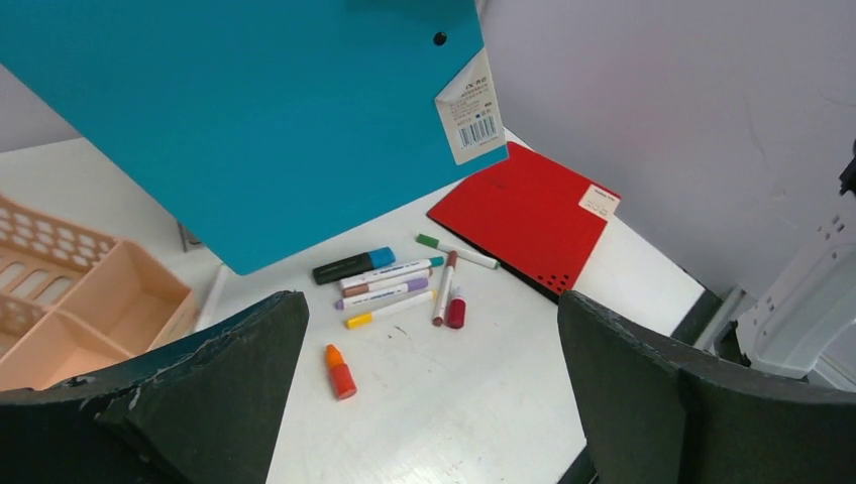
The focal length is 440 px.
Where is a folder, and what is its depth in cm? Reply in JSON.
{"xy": [281, 111], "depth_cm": 27.2}
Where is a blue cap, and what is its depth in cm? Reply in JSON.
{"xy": [382, 256], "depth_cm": 56.7}
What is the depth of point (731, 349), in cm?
48.5
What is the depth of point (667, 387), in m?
0.08
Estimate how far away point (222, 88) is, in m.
0.25
